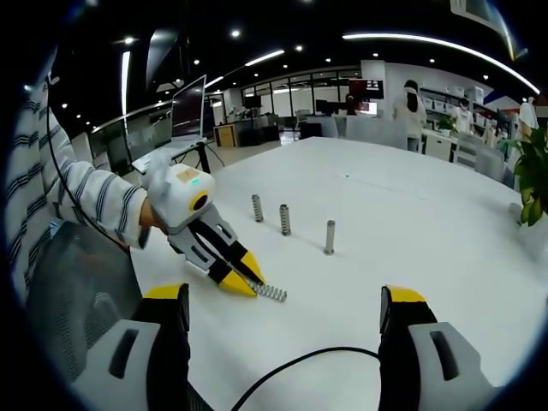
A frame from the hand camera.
Camera distance of the spot at (229, 309) in inches?
Answer: approx. 8.0 in
Depth estimate for the spot at (393, 116), please. (Unit: inches)
Answer: approx. 73.1 in
What distance separates the spot at (320, 276) from the camera in inches?
Answer: approx. 9.4 in
What is the distance between the camera and the spot at (375, 220) in inches?
Answer: approx. 13.0 in
At what distance from the camera does the spot at (370, 125) appear in inches?
Answer: approx. 40.7 in
Not the pixel distance, the real one: how far is the spot at (370, 125) from the spot at (351, 123) in inches?
Answer: approx. 5.3 in
